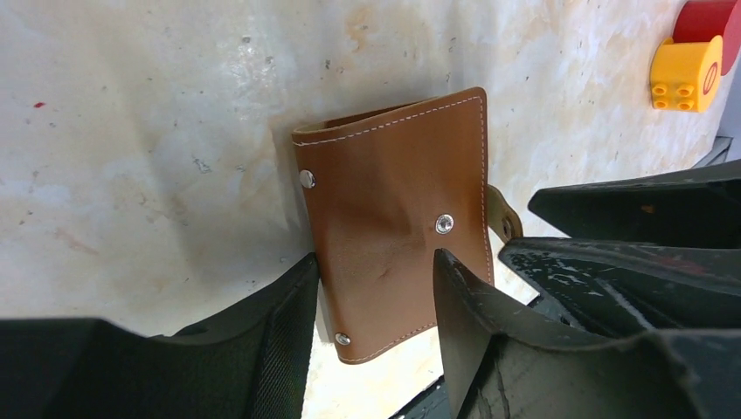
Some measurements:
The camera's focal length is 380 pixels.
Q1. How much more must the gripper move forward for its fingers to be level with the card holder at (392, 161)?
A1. Moving straight along its axis, the tool tip reaches the level of the card holder at (392, 161) after 0.7 inches.

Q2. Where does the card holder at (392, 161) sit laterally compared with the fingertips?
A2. The horizontal offset in the image from the tool tip to the card holder at (392, 161) is 0.2 inches right.

